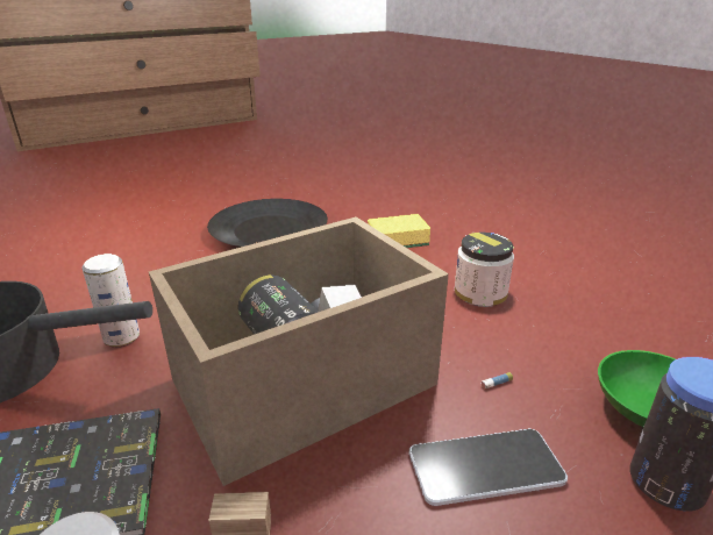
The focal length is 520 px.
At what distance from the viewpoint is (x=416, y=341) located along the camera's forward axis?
2.077 ft

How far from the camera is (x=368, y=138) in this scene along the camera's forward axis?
1754 millimetres

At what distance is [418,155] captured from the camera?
1589 mm

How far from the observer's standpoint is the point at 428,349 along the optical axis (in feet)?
2.142

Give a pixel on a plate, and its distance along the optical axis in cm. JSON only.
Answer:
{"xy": [264, 220], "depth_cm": 115.5}

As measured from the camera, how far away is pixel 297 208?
1.186 meters

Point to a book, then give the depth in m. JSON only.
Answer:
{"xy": [30, 485], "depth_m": 0.537}

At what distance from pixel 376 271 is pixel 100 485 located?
1.373ft

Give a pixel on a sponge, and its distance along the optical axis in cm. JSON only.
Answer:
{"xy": [404, 229], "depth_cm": 102.6}

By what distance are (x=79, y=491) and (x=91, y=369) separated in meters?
0.223

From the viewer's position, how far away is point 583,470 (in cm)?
57.8

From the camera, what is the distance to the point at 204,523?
515 mm

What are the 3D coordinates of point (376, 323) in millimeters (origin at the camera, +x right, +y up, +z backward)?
(22, -63, -580)

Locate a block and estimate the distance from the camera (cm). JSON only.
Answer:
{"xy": [240, 519], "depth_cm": 47.7}

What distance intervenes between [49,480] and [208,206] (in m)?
0.792

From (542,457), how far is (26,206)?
126.9cm

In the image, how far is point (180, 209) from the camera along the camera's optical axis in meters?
1.220

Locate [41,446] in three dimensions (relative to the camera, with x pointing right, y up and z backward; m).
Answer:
(-0.363, -0.205, -0.583)
